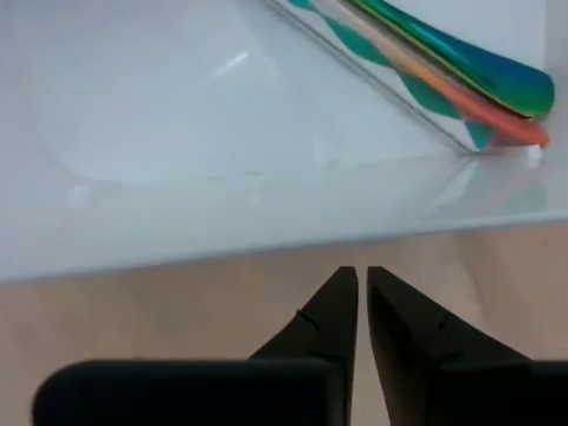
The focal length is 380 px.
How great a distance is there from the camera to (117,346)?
15.0 centimetres

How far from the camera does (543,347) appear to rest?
0.157 metres

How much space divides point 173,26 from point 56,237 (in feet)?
0.274

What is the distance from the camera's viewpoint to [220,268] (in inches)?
5.76

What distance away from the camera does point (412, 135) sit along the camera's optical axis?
0.465ft

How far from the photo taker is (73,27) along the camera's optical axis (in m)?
0.133

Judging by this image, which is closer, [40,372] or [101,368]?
[101,368]

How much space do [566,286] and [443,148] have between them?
0.276 ft

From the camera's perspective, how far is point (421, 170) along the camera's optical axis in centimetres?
14.0

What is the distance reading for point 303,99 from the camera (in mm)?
140

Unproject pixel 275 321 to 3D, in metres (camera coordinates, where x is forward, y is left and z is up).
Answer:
(0.150, 0.003, -0.042)

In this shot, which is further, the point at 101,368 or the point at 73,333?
the point at 73,333

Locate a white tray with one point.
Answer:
(238, 225)

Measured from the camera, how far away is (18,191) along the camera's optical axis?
0.460 feet

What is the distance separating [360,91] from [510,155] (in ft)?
0.208

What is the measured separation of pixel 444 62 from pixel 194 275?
11.8cm

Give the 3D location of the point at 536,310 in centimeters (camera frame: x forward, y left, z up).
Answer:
(15.4, -11.0, -4.2)
